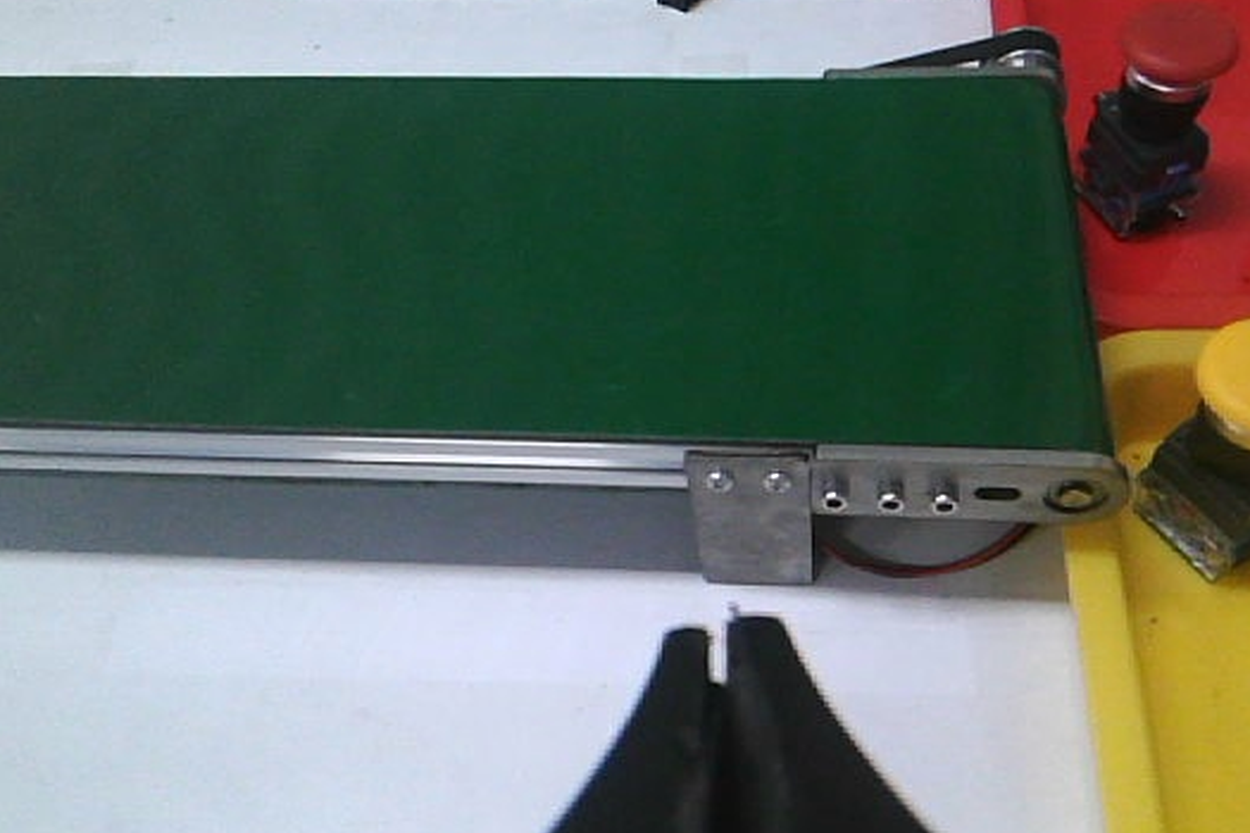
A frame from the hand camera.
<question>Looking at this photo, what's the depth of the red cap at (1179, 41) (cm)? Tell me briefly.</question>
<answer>38.3 cm.</answer>
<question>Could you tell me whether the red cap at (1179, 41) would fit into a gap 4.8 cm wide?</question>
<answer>Yes</answer>
